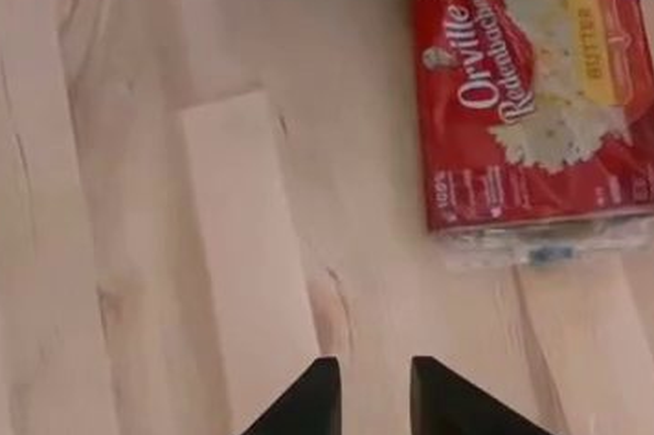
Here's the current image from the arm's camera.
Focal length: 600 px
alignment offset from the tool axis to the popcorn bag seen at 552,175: 8 cm right; 1 cm up
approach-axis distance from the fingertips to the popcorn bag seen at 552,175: 15 cm
